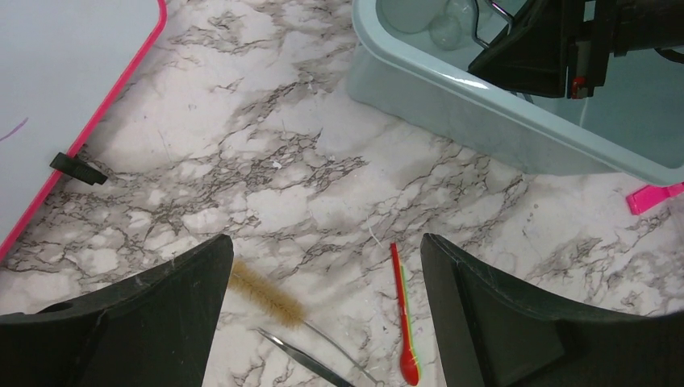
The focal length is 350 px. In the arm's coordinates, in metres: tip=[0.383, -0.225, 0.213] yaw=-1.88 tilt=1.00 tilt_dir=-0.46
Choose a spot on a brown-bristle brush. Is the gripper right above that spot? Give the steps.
Brown-bristle brush: pixel (266, 296)
Where the gripper would land: (289, 239)
Error right in the image ≈ -0.021 m
Error up in the image ≈ -0.054 m
Image right, in the arm's axes = (cos(yaw), sin(yaw)) = (cos(-1.88), sin(-1.88)) = (-0.304, -0.953)
Image up, in the arm's axes = (-sin(yaw), cos(yaw)) = (0.953, -0.304)
Move = error right × image right + error up × image up = -0.021 × (-0.304, -0.953) + (-0.054) × (0.953, -0.304) = (-0.045, 0.036) m
Target = tip + move = (0.383, -0.225) + (-0.045, 0.036) = (0.338, -0.189) m
Length of the move = √((-0.045)² + 0.036²) = 0.058 m
Lined up (within 0.02 m)? 0.058 ≥ 0.02, so no
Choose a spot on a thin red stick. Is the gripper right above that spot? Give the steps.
Thin red stick: pixel (403, 314)
Where the gripper would land: (289, 239)
Error right in the image ≈ 0.117 m
Error up in the image ≈ -0.078 m
Image right, in the arm's axes = (cos(yaw), sin(yaw)) = (cos(-1.88), sin(-1.88)) = (-0.304, -0.953)
Image up, in the arm's axes = (-sin(yaw), cos(yaw)) = (0.953, -0.304)
Move = error right × image right + error up × image up = 0.117 × (-0.304, -0.953) + (-0.078) × (0.953, -0.304) = (-0.110, -0.088) m
Target = tip + move = (0.383, -0.225) + (-0.110, -0.088) = (0.273, -0.313) m
Length of the move = √((-0.110)² + (-0.088)²) = 0.141 m
Lined up (within 0.02 m)? 0.141 ≥ 0.02, so no
